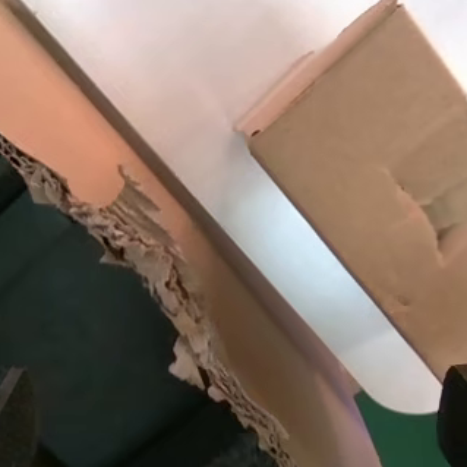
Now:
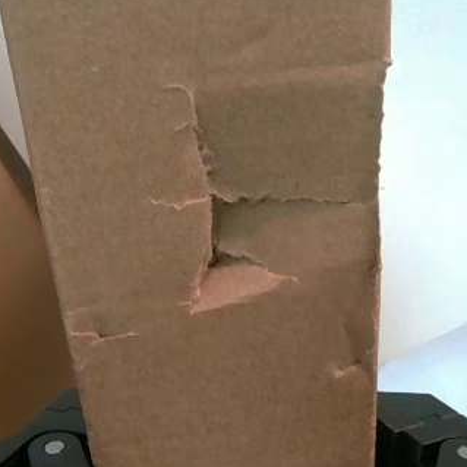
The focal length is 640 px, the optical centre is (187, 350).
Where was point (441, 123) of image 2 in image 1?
out of view
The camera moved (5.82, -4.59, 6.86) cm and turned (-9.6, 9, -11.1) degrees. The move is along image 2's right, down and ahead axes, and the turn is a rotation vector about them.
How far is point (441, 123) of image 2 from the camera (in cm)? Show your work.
In image 1: out of view, so can't triangulate
Depth ~ 31.9 cm
